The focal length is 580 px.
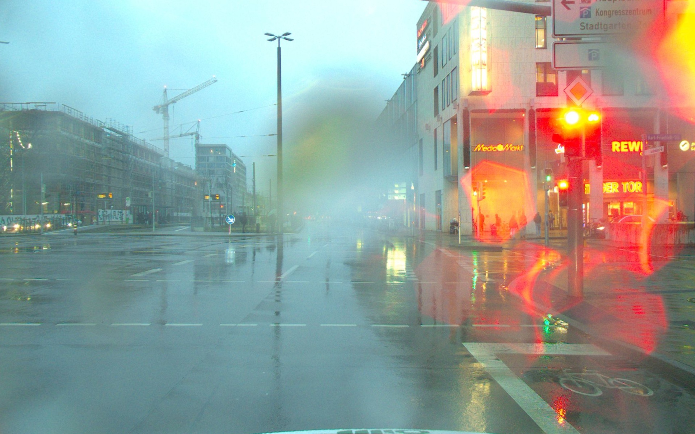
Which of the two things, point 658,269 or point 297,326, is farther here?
point 658,269

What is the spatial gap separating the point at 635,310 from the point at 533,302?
1.93m

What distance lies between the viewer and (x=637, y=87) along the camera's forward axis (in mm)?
45652

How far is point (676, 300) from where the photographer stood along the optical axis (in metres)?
9.69

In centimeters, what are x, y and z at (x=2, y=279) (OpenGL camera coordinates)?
(-740, -133, -1233)

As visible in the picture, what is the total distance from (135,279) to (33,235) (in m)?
33.4

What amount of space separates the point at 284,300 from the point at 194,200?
30.2 metres

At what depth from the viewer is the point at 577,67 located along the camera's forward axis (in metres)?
10.6

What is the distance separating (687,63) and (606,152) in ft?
136

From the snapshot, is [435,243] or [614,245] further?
[435,243]

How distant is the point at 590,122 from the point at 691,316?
40.6 m

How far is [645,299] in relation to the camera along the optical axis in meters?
10.2

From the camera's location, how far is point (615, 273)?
14059mm

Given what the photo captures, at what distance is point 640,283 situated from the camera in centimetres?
1224

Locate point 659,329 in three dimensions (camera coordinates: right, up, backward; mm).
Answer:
(4044, -1456, -7709)

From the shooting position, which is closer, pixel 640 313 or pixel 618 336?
pixel 618 336

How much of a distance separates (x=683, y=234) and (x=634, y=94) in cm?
2483

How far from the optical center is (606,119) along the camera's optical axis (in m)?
48.8

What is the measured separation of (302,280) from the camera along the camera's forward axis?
12840mm

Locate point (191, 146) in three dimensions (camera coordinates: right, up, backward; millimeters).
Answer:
(-10627, 4187, -38377)

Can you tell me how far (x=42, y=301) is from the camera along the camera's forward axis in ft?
31.7

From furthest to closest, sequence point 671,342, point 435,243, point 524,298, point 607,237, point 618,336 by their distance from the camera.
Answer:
point 435,243 → point 607,237 → point 524,298 → point 618,336 → point 671,342

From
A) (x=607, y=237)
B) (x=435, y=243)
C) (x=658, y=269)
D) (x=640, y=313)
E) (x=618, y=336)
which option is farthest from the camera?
(x=435, y=243)
